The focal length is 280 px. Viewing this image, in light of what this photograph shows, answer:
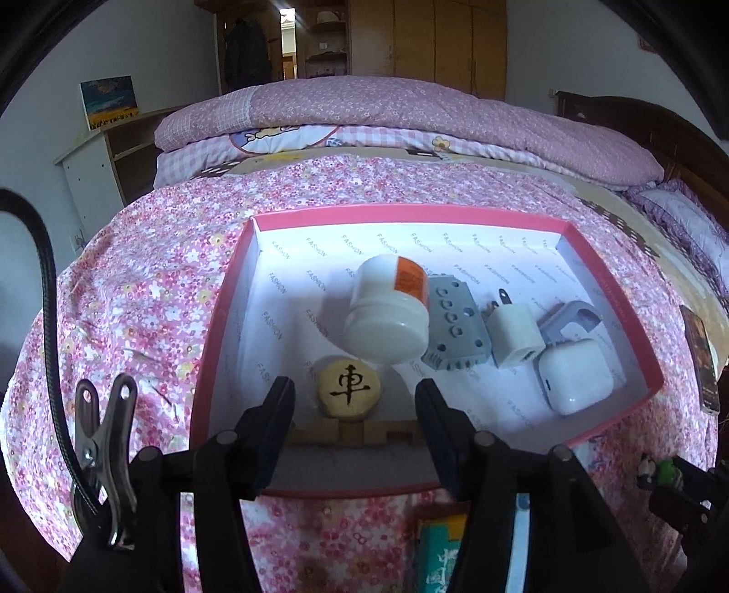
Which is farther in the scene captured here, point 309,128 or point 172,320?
point 309,128

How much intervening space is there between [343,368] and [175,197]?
370 millimetres

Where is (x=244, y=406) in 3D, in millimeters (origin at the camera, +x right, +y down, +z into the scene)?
(-56, 49, 131)

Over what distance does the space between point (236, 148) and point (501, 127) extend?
70.1 cm

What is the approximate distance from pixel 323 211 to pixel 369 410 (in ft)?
0.453

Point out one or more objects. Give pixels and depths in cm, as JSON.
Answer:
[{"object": "grey plug strip", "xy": [454, 324], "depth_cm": 15.4}, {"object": "pink box", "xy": [219, 319], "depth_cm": 13.2}, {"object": "white bottle", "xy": [387, 315], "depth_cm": 11.9}, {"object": "wooden block", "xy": [346, 431], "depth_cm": 11.8}]

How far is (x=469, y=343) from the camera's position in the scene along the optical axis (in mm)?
146

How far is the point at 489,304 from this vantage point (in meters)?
0.172

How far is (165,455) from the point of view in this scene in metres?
0.066

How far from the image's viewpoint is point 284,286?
18.1cm

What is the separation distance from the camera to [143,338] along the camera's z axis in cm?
14.1

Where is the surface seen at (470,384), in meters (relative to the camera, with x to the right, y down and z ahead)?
(0.064, 0.039, 0.138)

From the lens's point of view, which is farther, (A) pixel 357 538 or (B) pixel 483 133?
(B) pixel 483 133

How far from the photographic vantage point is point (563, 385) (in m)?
0.117

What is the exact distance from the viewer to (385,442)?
112 mm

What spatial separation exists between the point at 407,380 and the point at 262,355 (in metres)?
0.080

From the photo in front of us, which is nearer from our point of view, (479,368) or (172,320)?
(479,368)

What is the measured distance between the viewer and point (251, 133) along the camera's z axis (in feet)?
1.836
